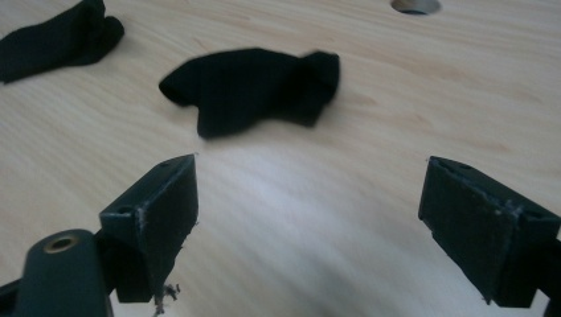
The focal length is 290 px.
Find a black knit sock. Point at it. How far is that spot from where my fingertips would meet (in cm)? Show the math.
Where the fingertips would meet: at (302, 175), depth: about 11.2 cm
Black knit sock: at (246, 85), depth: about 20.3 cm
Forward = object depth - fingertip depth = 20.3 - 11.2 = 9.1 cm
Right of the fingertips: about -3.2 cm
Down from the fingertips: about -5.8 cm
Distance = sqrt(forward^2 + right^2 + down^2) = sqrt(9.1^2 + (-3.2)^2 + (-5.8)^2) = 11.3 cm
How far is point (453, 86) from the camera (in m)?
0.216
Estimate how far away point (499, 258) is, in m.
0.065
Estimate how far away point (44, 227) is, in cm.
16.4
